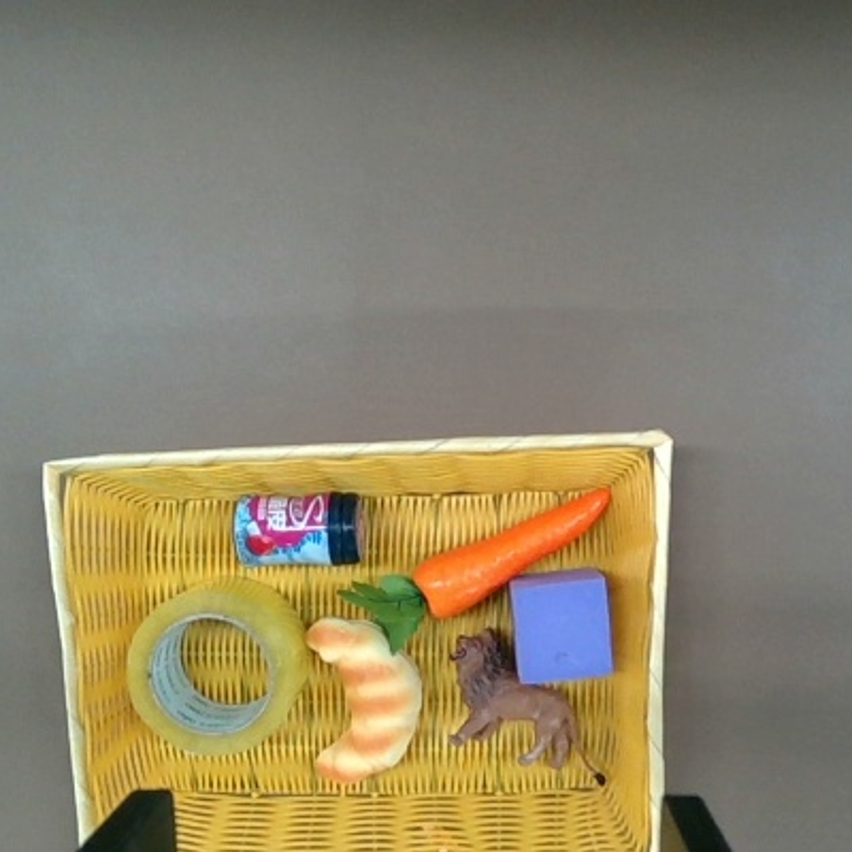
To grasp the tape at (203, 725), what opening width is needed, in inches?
about 4.6 in

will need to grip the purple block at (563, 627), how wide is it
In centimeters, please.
about 5.9 cm

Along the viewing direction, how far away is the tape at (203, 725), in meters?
about 0.548 m

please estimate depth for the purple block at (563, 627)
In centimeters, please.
about 51.7 cm

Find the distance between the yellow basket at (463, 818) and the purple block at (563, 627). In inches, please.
about 6.5 in

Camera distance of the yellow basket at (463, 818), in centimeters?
about 57.2 cm

